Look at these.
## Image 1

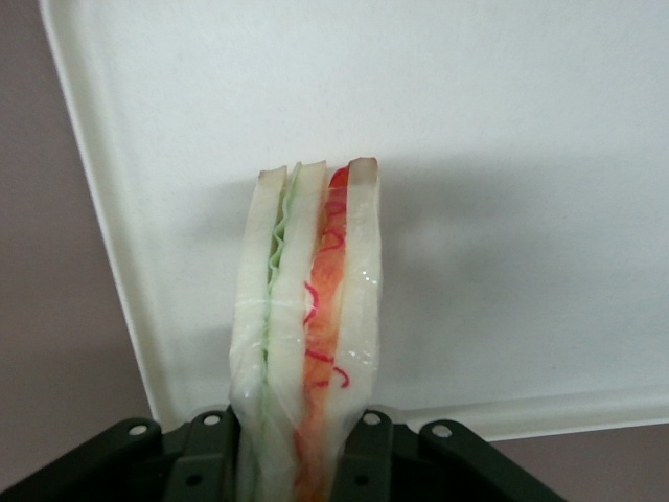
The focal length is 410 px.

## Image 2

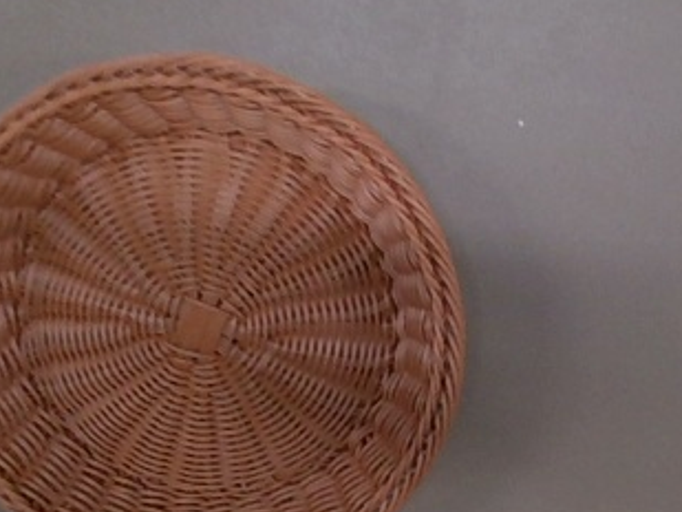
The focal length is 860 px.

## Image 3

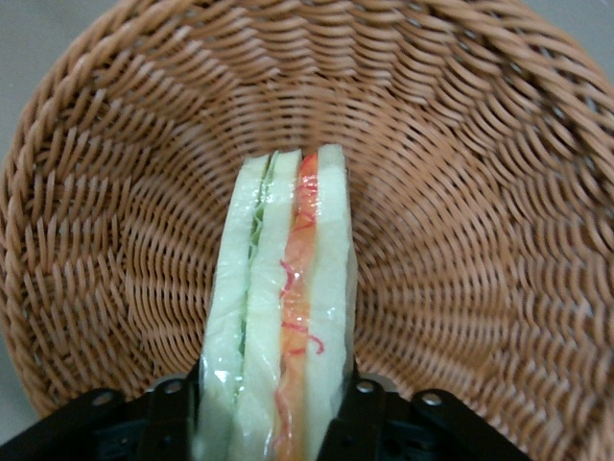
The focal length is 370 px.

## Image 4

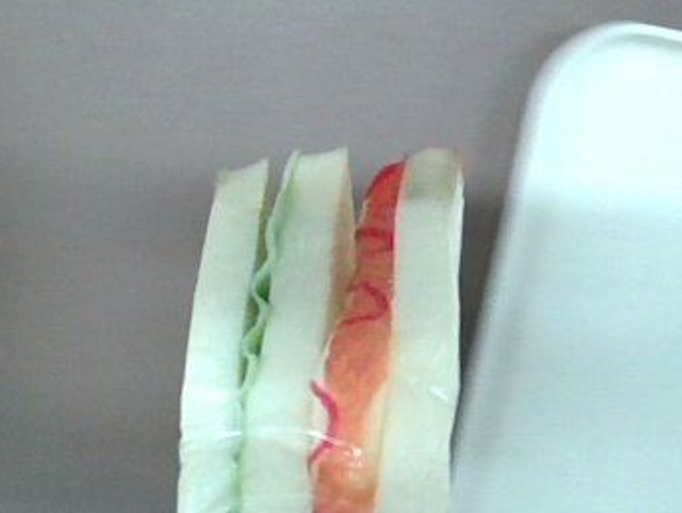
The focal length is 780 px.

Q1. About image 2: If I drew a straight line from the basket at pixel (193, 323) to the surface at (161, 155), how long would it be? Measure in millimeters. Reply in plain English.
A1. The straight-line distance between the basket at pixel (193, 323) and the surface at (161, 155) is 95 mm.

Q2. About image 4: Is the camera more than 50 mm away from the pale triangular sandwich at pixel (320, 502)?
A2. yes

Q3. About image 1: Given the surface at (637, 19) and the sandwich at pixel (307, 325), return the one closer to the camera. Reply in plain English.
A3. For the surface at (637, 19) versus the sandwich at pixel (307, 325), closer to the camera is the sandwich at pixel (307, 325).

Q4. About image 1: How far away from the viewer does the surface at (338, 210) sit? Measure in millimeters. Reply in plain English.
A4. From the lens, the surface at (338, 210) is about 147 mm away.

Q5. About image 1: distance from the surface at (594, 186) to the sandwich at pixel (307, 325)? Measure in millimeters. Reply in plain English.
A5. distance from the surface at (594, 186) to the sandwich at pixel (307, 325) is roughly 172 mm

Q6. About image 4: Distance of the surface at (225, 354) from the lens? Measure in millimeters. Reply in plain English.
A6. By my estimate, the surface at (225, 354) is 138 mm from the camera.

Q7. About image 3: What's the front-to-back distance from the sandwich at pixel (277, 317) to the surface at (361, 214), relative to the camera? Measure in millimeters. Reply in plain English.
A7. Relative to the sandwich at pixel (277, 317), the surface at (361, 214) is further back by 67 mm.

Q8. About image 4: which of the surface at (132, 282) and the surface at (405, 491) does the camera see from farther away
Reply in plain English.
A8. For the surface at (132, 282) versus the surface at (405, 491), the deeper object is the surface at (132, 282).

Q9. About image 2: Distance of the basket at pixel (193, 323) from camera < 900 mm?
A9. yes

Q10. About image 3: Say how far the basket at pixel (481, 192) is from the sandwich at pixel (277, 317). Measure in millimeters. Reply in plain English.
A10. Straight-line distance, the basket at pixel (481, 192) to the sandwich at pixel (277, 317): 121 mm.

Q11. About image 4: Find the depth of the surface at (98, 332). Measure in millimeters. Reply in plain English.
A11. Looking through the camera, the surface at (98, 332) is about 320 mm away.

